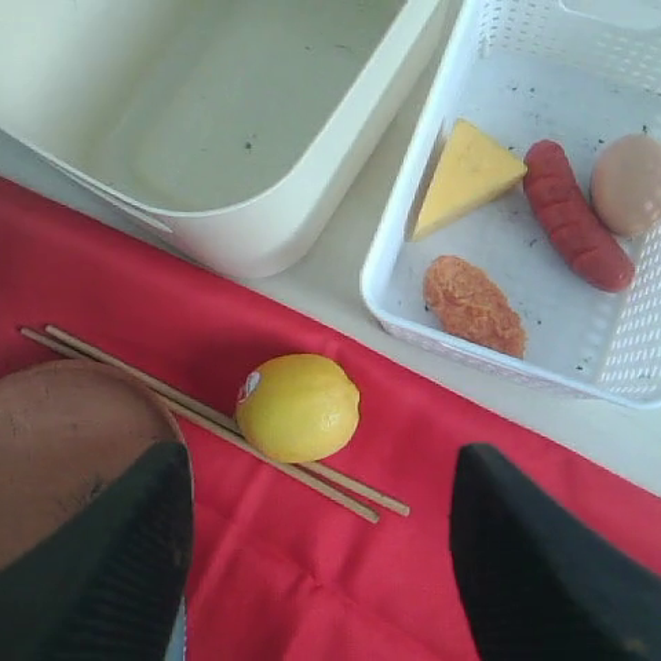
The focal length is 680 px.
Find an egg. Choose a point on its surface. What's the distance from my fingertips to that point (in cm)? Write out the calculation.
Where the fingertips would meet: at (328, 494), depth ≈ 12.0 cm
Egg: at (632, 175), depth ≈ 36.8 cm
Ahead = object depth - fingertip depth = 36.8 - 12.0 = 24.8 cm
Right of the fingertips ≈ 16.7 cm
Down from the fingertips ≈ -10.3 cm
Distance = √(ahead² + right² + down²) = √(24.8² + 16.7² + (-10.3)²) = 31.6 cm
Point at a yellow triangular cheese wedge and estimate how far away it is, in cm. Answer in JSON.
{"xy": [477, 171], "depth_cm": 37.8}
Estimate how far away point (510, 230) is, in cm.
40.2
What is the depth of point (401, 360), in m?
0.393
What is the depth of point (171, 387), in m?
0.396
